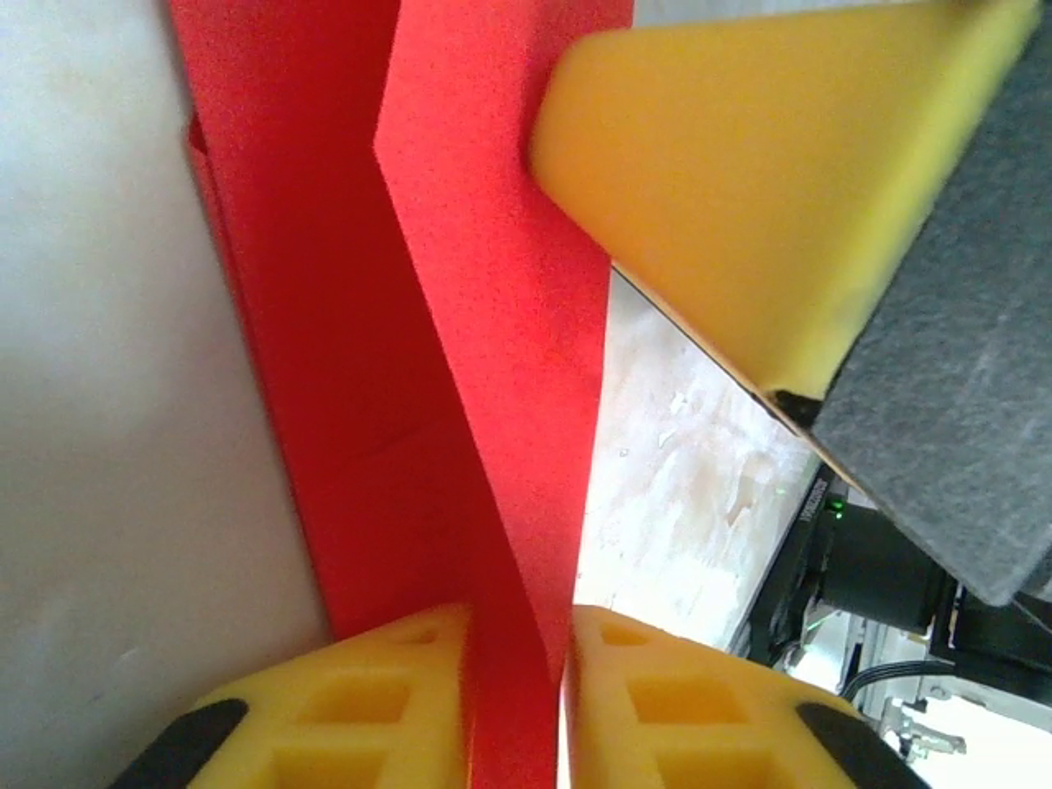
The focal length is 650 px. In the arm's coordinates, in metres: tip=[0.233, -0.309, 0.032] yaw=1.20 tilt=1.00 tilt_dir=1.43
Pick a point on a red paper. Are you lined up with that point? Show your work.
Red paper: at (436, 447)
Where the gripper would land if lowered vertically: (520, 636)
Gap right in the image ≈ -0.015 m
Gap up in the image ≈ 0.032 m
Image right, in the arm's axes = (cos(yaw), sin(yaw)) = (cos(1.20), sin(1.20)) = (0.362, 0.932)
Image up, in the arm's axes = (-sin(yaw), cos(yaw)) = (-0.932, 0.362)
Move = gap right · image right + gap up · image up = -0.015 · (0.362, 0.932) + 0.032 · (-0.932, 0.362) = (-0.035, -0.002) m
Goal = tip + move = (0.233, -0.309) + (-0.035, -0.002) = (0.198, -0.311) m
Distance to move = √((-0.035)² + (-0.002)²) = 0.035 m
Lined up (within 0.02 m)? 0.035 ≥ 0.02, so no
